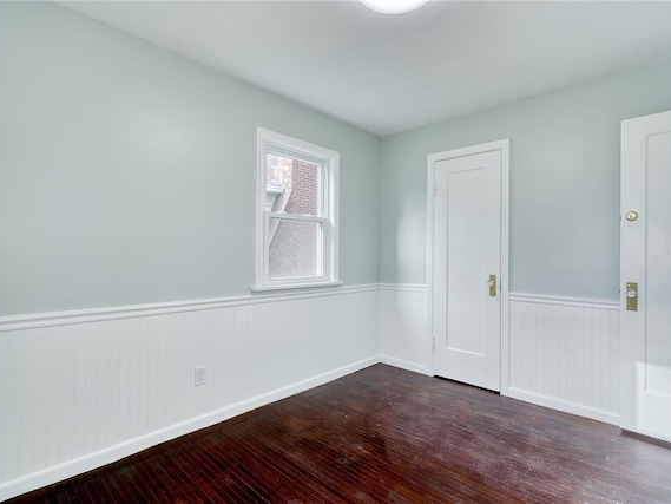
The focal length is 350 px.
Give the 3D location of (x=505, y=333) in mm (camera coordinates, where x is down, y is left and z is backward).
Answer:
(726, -1523, -3061)

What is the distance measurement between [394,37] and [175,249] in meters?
1.98

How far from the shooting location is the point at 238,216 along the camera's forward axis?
2.75 metres

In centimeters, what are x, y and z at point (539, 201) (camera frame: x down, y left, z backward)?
(-43, -173, -289)

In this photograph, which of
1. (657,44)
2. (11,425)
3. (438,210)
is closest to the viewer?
(11,425)

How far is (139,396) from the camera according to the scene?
88.6 inches

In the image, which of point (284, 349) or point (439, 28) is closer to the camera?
point (439, 28)

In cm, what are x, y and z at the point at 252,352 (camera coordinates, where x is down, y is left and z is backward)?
(81, 66, -283)

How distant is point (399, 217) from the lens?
386 centimetres

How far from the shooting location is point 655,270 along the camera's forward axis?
90.6 inches

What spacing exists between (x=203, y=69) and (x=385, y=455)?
289 centimetres

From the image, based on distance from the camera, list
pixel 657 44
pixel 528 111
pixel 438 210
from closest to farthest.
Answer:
pixel 657 44 → pixel 528 111 → pixel 438 210

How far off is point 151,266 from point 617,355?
336 cm

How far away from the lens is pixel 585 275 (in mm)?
2658

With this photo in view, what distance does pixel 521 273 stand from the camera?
2.99 m

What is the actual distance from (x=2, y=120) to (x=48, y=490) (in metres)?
1.92

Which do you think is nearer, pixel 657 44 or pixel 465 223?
pixel 657 44

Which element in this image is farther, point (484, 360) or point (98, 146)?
point (484, 360)

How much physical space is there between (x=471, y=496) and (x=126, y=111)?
294cm

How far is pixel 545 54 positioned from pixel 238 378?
3202mm

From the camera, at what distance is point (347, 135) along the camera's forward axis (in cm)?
363

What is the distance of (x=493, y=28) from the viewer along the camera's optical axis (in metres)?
2.05

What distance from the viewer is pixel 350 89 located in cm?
283
